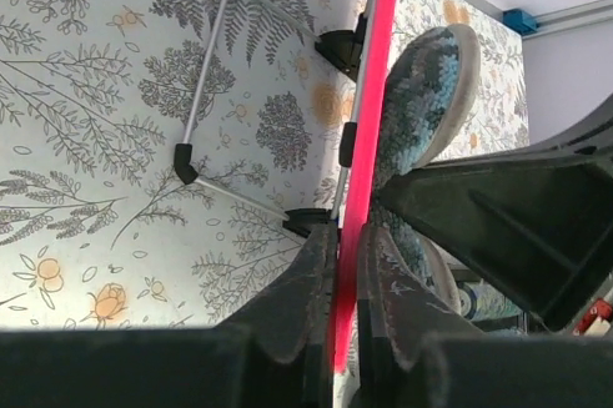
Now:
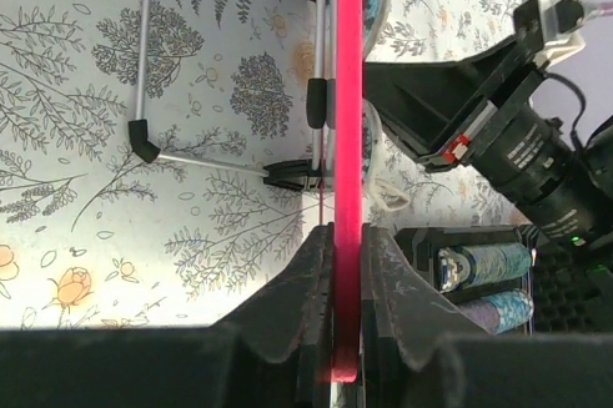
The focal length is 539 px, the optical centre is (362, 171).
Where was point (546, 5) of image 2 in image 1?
moved
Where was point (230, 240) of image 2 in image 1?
[250, 265]
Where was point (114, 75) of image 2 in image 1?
[156, 107]
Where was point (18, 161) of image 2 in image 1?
[69, 182]
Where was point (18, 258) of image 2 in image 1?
[63, 272]
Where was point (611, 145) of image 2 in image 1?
moved
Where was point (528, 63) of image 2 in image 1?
moved
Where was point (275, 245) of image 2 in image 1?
hidden
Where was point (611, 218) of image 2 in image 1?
moved
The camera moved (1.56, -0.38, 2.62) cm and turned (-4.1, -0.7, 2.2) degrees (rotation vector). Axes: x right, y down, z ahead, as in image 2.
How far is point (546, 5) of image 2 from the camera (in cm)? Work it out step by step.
Same point in image 1: it moved, so can't triangulate
Depth by eye: about 37.7 cm
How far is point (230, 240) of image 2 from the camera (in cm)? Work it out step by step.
Same point in image 1: (250, 265)
Lens distortion: small
Without the rotation = (250, 265) rotated by (4.1, 0.7, -2.2) degrees = (261, 230)
Disparity in x = 261 - 230 = 31 px
Pixels from centre = 261 - 362 = -101 px
Depth = (focal length * move right - pixels from centre * move ahead) / disparity = (539 * 1.56 - (-101) * 2.62) / 31 = (840.84 - (-264.62)) / 31 = 1105.46 / 31 = 35.7 cm
